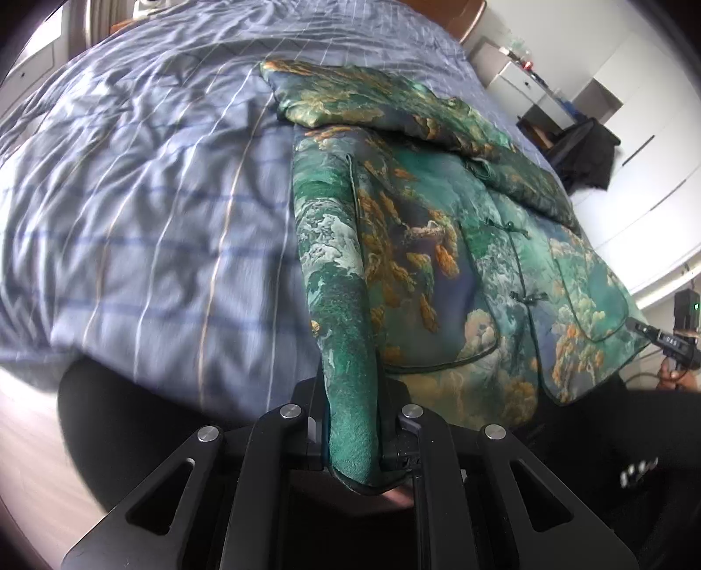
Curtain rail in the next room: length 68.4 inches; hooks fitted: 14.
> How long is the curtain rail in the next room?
68.4 inches
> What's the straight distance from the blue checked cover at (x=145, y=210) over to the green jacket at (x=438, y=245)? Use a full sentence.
Measured point to point, the blue checked cover at (x=145, y=210) and the green jacket at (x=438, y=245) are 9.0 inches apart.
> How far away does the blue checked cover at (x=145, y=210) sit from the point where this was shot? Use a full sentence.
The blue checked cover at (x=145, y=210) appears at a camera distance of 6.2 inches.
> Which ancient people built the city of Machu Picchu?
The Inca
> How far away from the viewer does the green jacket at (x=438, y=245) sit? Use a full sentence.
From the lens, the green jacket at (x=438, y=245) is about 7.7 inches away.
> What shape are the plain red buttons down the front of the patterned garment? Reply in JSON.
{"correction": "The front doesn't have plain red buttons; it has dark knotted fastenings."}
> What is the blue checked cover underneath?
The blue checked cover is under part of the green patterned jacket.
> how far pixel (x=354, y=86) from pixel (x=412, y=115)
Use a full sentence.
The vector from pixel (x=354, y=86) to pixel (x=412, y=115) has a length of 3.1 inches.
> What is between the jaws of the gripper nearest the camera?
The end of a sleeve is between the gripper's jaws.
